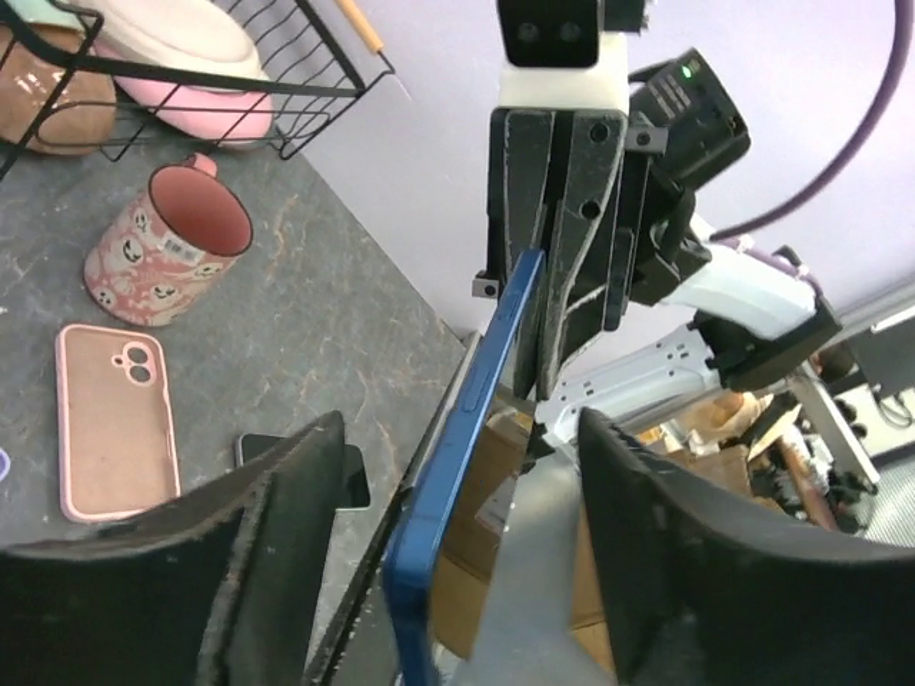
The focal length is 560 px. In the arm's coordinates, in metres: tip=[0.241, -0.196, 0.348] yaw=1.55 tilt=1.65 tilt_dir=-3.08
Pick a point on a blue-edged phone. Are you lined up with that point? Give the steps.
Blue-edged phone: at (408, 570)
Where the gripper would land, going straight down: (459, 416)
Error right in the picture ≈ -0.019 m
Error up in the picture ≈ -0.050 m
Picture right, in the arm's axes = (cos(yaw), sin(yaw)) = (cos(1.55), sin(1.55)) = (0.021, 1.000)
Picture up, in the arm's axes = (-sin(yaw), cos(yaw)) = (-1.000, 0.021)
Move = error right · picture right + error up · picture up = -0.019 · (0.021, 1.000) + (-0.050) · (-1.000, 0.021) = (0.050, -0.020) m
New position = tip + move = (0.241, -0.196) + (0.050, -0.020) = (0.291, -0.216) m
Distance to move = √(0.050² + (-0.020)²) = 0.054 m
Lined up (within 0.02 m)? 0.054 ≥ 0.02, so no
